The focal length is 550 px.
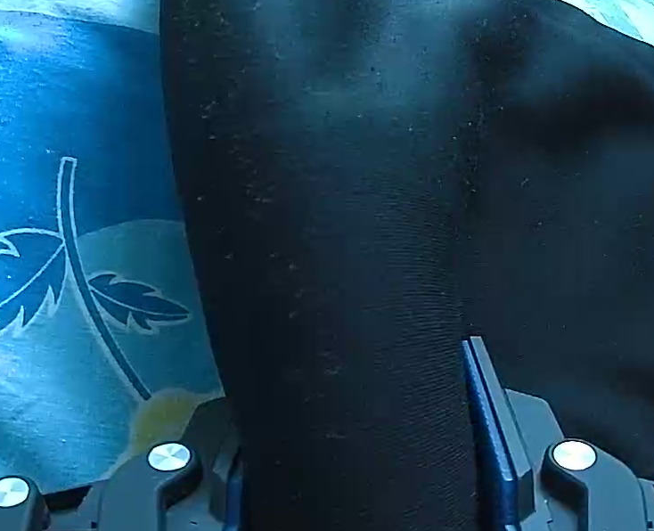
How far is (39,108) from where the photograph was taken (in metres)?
0.14

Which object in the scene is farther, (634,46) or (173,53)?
(634,46)

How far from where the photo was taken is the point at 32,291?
0.12 m

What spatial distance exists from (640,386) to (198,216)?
143 mm

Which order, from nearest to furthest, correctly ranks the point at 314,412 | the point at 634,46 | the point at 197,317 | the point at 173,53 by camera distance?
the point at 314,412, the point at 173,53, the point at 197,317, the point at 634,46

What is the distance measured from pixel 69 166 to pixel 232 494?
0.10 metres

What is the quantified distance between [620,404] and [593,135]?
9.5cm

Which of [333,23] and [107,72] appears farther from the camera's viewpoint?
[107,72]

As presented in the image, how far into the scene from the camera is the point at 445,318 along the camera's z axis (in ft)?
0.34

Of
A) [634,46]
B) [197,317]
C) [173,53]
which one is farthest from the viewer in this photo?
[634,46]

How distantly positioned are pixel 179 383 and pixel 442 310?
65mm

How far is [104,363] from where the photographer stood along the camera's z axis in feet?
0.40

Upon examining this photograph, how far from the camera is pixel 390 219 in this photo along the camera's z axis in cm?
10.4

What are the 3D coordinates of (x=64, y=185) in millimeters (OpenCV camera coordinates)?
(-69, -19, 131)

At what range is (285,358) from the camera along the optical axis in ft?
0.29

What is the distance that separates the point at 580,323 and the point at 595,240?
0.102 ft

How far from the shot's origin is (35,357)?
113mm

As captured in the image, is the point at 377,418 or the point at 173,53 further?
the point at 173,53

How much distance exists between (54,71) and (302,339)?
0.12 metres

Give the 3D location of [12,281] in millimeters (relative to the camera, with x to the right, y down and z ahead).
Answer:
(-76, 5, 116)

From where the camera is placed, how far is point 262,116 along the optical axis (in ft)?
0.33

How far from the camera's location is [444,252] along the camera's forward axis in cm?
11.2

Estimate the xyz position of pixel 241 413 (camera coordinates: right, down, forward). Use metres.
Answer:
(-0.014, 0.024, 0.085)
